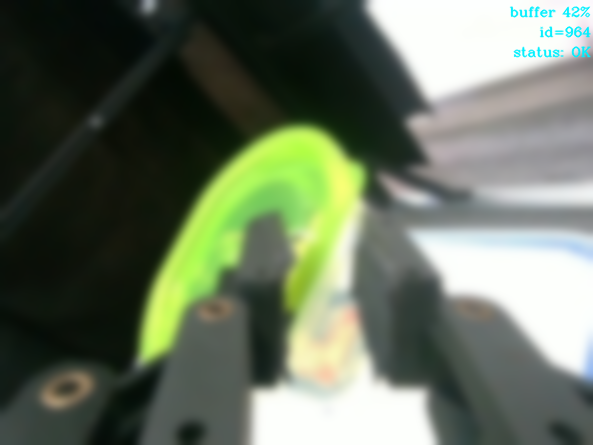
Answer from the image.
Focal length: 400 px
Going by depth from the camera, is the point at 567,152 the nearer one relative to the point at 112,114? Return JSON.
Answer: {"value": false}
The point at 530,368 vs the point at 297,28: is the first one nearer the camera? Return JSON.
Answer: {"value": true}
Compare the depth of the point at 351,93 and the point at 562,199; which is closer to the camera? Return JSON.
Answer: {"value": "point at 562,199"}
